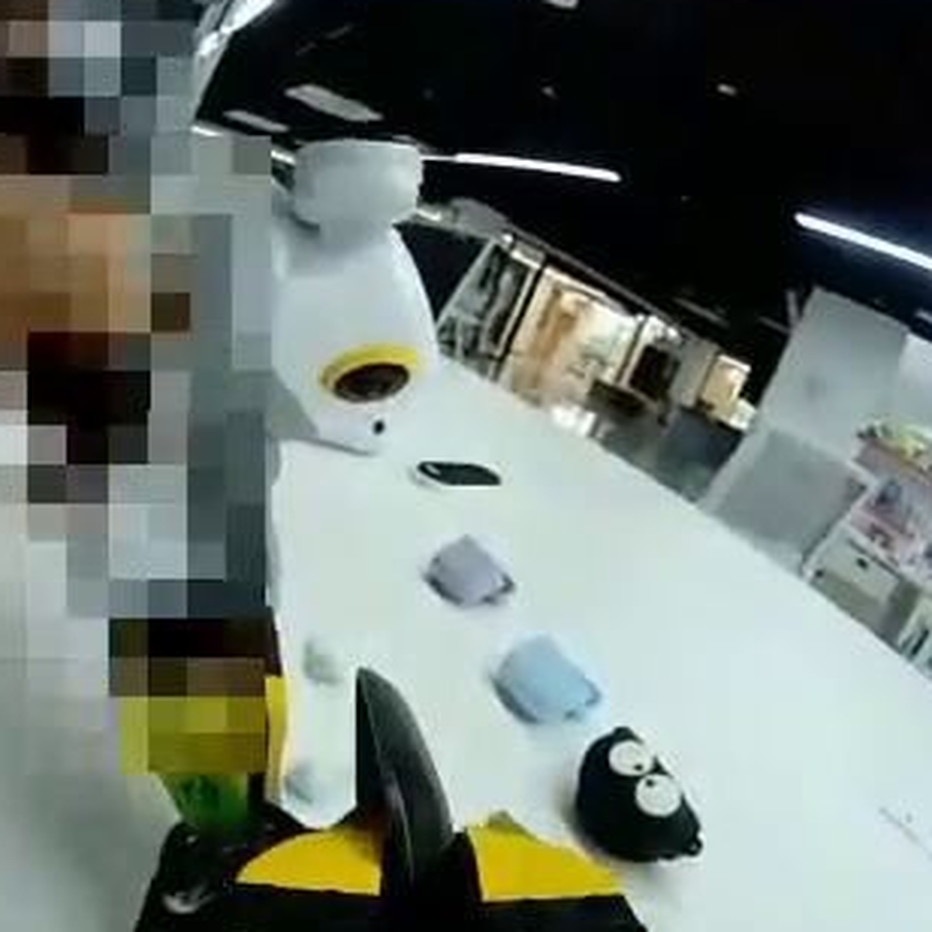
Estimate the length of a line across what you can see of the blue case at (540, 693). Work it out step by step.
Actual size ≈ 4.3 cm
Opposite edges: (518, 716), (574, 661)
Size in the image = √((574 - 518)² + (716 - 661)²) = 78 px
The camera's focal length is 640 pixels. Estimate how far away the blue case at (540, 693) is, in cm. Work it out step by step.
Distance = focal length · actual size / size in the image = 640 · 4.3 / 78 = 35.3 cm
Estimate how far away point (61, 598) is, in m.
0.265
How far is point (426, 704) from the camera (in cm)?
31.4
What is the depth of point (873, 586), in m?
2.388
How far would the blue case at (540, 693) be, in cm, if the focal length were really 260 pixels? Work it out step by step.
Distance = focal length · actual size / size in the image = 260 · 4.3 / 78 = 14.3 cm
